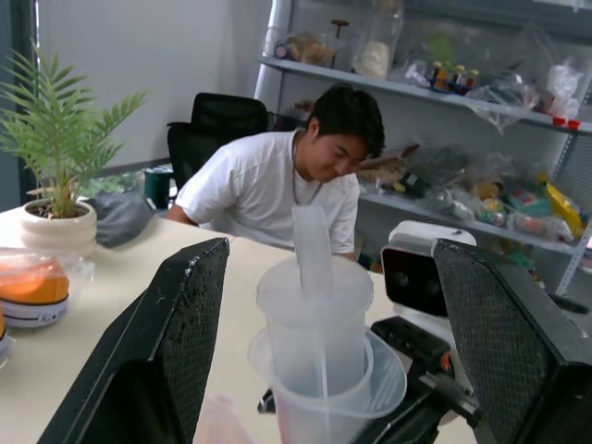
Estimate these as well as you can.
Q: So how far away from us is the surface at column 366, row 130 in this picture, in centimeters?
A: 92.4
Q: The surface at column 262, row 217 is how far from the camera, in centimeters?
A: 108.1
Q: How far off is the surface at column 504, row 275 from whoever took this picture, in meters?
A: 0.073
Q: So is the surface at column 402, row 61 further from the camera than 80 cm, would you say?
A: yes
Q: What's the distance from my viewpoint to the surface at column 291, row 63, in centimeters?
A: 153.6
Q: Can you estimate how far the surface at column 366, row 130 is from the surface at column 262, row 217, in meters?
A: 0.387
